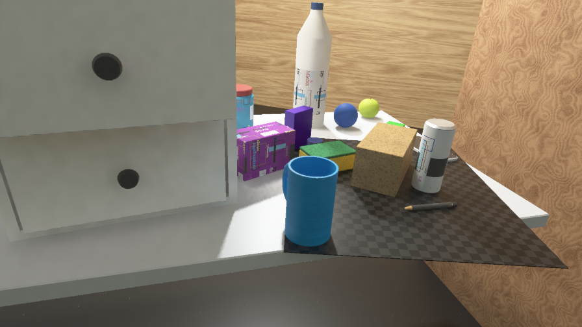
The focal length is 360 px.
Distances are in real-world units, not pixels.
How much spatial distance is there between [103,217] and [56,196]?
67mm

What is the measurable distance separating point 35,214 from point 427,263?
137.9 centimetres

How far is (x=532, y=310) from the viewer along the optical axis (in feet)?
3.33

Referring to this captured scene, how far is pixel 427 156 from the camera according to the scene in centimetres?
64.9

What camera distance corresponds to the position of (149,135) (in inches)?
19.61

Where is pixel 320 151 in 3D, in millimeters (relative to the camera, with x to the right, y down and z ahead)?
(60, -24, 732)

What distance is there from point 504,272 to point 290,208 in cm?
92.1

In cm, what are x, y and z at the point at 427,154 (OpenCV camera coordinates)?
(24.6, -1.7, 64.7)

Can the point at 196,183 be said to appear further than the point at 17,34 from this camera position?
Yes

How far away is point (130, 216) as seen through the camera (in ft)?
1.80

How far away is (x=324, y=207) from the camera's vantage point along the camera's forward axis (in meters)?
0.50

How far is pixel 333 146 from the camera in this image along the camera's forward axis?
757 mm

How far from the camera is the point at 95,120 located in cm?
39.8

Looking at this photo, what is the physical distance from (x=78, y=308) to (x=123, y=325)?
0.596ft

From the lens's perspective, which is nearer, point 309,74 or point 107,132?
point 107,132

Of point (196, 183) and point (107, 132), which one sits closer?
point (107, 132)

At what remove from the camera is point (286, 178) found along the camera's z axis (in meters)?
0.57

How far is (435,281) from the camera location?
4.550 ft

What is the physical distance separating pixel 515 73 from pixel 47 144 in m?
1.12

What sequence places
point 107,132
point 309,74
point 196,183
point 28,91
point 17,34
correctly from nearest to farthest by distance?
1. point 17,34
2. point 28,91
3. point 107,132
4. point 196,183
5. point 309,74

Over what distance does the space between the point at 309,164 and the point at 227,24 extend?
8.93 inches

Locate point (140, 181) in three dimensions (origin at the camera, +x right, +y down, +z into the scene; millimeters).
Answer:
(-218, 26, 521)

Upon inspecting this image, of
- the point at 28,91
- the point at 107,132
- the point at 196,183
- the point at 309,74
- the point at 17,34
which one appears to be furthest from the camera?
the point at 309,74
